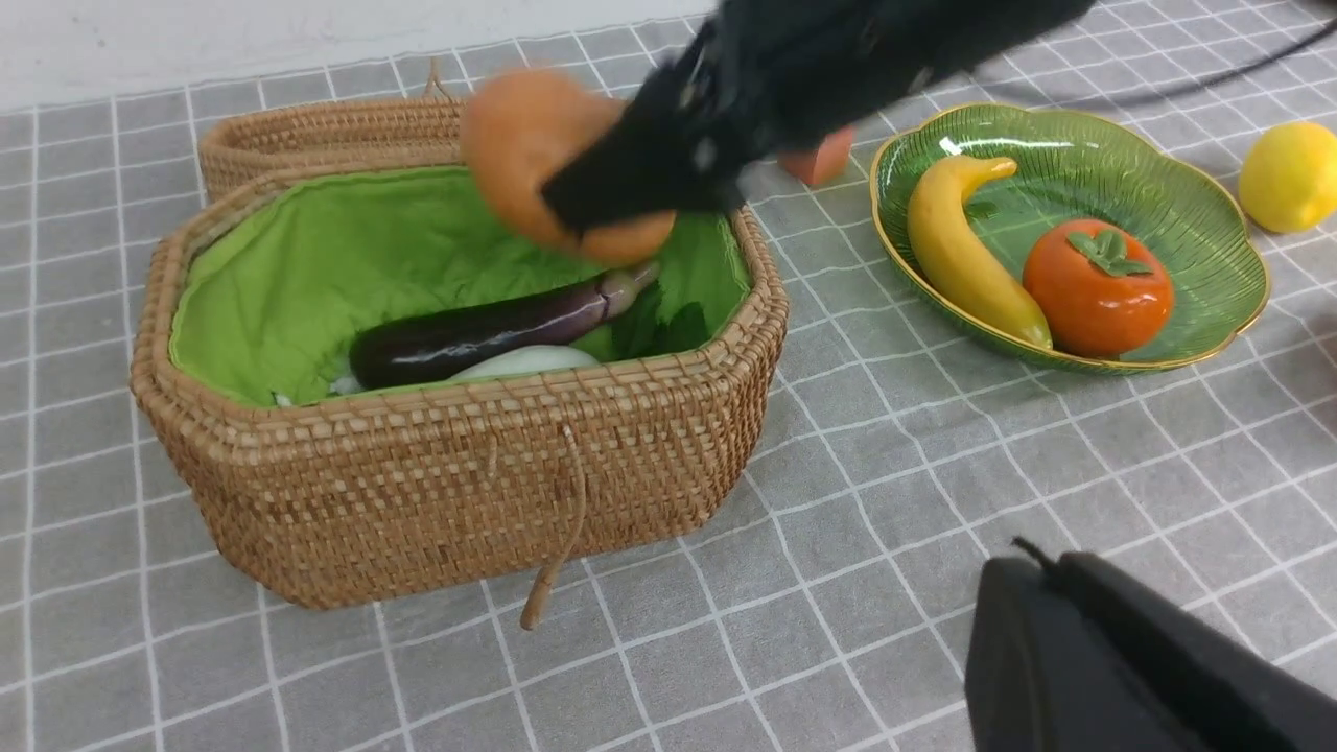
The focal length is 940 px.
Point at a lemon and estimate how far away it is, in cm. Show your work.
Position in the image: (1290, 175)
Edge pixels: (1287, 123), (1287, 234)
Size in the image = 234 - 123 = 111 px
True size ~ 8.0 cm
Distance from the camera = focal length * true size / size in the image = 940 * 8.0 / 111 = 67.7 cm
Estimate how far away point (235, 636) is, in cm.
43.7
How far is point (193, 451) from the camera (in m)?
0.37
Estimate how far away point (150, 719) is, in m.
0.41
